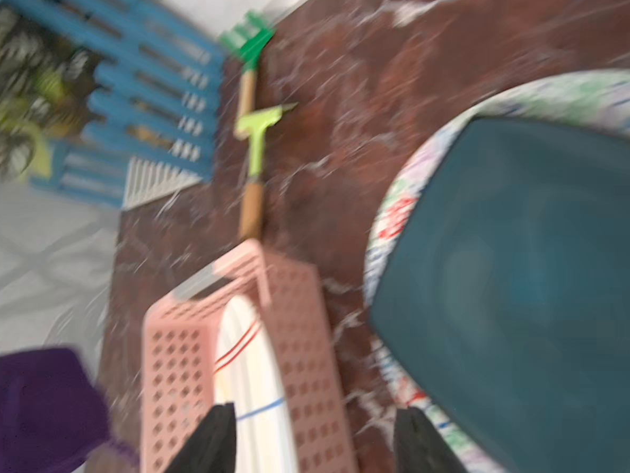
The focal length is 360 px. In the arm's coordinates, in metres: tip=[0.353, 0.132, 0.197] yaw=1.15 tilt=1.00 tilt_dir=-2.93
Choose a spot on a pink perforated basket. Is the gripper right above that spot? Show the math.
Pink perforated basket: pixel (277, 281)
Where the gripper would land: (518, 371)
Error right in the image ≈ -0.163 m
Error up in the image ≈ 0.058 m
Image right, in the arm's axes = (cos(yaw), sin(yaw)) = (cos(1.15), sin(1.15)) = (0.408, 0.913)
Image up, in the arm's axes = (-sin(yaw), cos(yaw)) = (-0.913, 0.408)
Move = error right × image right + error up × image up = -0.163 × (0.408, 0.913) + 0.058 × (-0.913, 0.408) = (-0.119, -0.125) m
Target = tip + move = (0.353, 0.132) + (-0.119, -0.125) = (0.234, 0.007) m
Distance to move = √((-0.119)² + (-0.125)²) = 0.173 m
Lined up (within 0.02 m)? 0.173 ≥ 0.02, so no
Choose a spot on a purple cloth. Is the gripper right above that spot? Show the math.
Purple cloth: pixel (26, 429)
Where the gripper would land: (518, 371)
Error right in the image ≈ -0.358 m
Error up in the image ≈ -0.061 m
Image right, in the arm's axes = (cos(yaw), sin(yaw)) = (cos(1.15), sin(1.15)) = (0.408, 0.913)
Image up, in the arm's axes = (-sin(yaw), cos(yaw)) = (-0.913, 0.408)
Move = error right × image right + error up × image up = -0.358 × (0.408, 0.913) + (-0.061) × (-0.913, 0.408) = (-0.090, -0.352) m
Target = tip + move = (0.353, 0.132) + (-0.090, -0.352) = (0.263, -0.220) m
Distance to move = √((-0.090)² + (-0.352)²) = 0.363 m
Lined up (within 0.02 m)? 0.363 ≥ 0.02, so no
